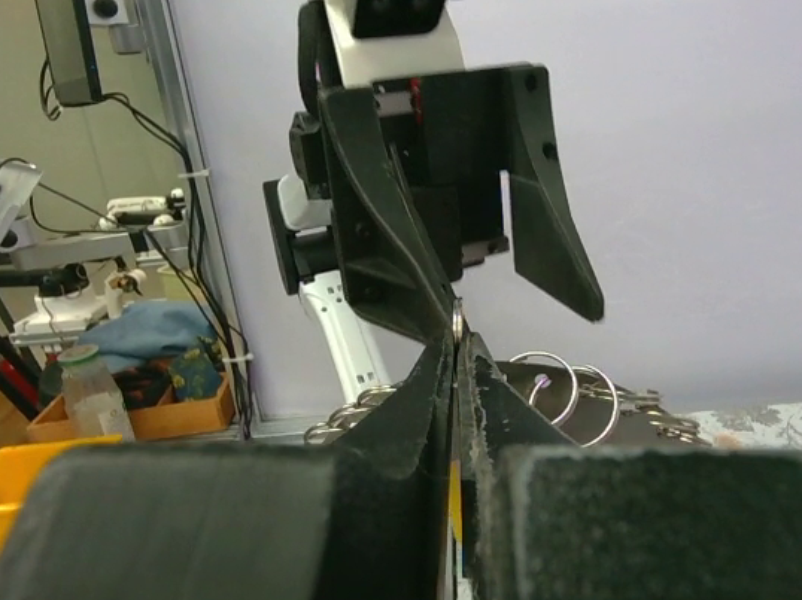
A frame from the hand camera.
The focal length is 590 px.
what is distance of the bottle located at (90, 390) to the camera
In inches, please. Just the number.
29.3
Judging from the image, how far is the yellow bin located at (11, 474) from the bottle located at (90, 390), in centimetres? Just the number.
12.2
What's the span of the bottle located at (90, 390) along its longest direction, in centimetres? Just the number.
11.9
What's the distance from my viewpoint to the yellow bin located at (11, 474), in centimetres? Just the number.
69.8
